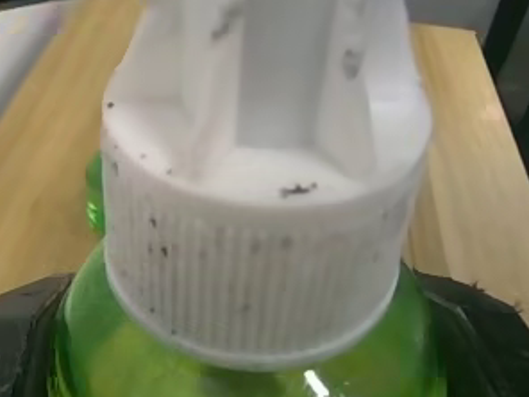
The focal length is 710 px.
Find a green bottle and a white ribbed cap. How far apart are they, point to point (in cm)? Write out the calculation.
Green bottle: at (249, 387), depth ~ 6.3 cm
White ribbed cap: at (268, 113), depth ~ 5.6 cm
Difference in the image plane ~ 2.3 cm
Depth difference = 6.3 - 5.6 = 0.7 cm
Total distance = sqrt(difference in the image plane**2 + depth difference**2) = sqrt(2.3**2 + 0.7**2) = 2.4 cm
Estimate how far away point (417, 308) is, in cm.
7.1
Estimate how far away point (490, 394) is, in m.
0.064
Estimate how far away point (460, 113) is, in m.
0.415
